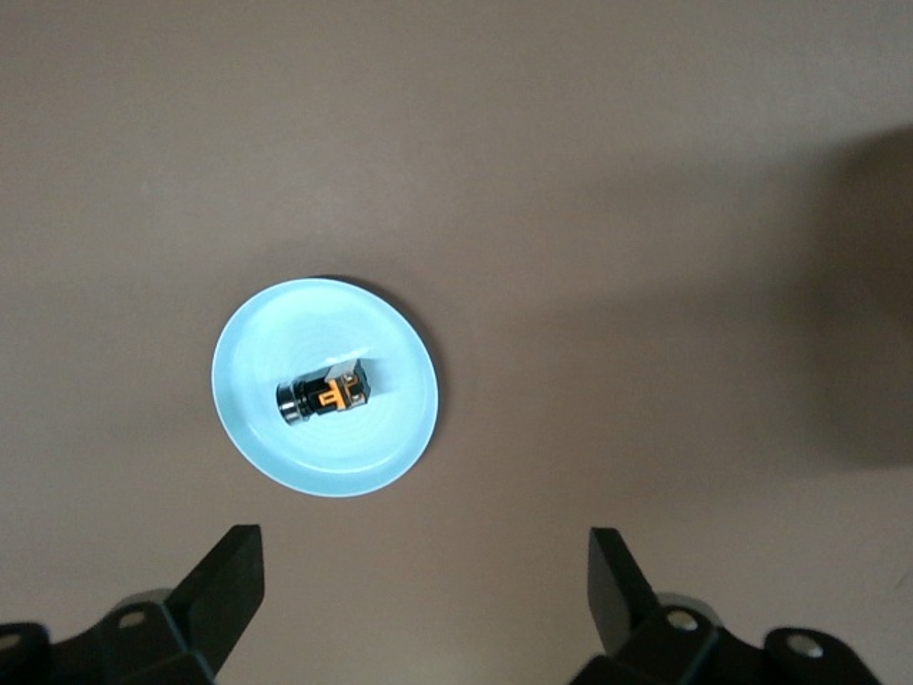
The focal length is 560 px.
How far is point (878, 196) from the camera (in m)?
0.38
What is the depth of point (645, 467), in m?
0.45
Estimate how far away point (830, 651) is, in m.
0.09
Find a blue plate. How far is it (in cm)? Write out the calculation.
Location: (300, 327)
Edge pixels: (213, 387), (437, 387)
Apparent span = 437 - 213 = 224 px
Physical span ≈ 18.3 cm
Depth = focal length * physical span / apparent span = 560 * 18.3 / 224 = 45.8 cm
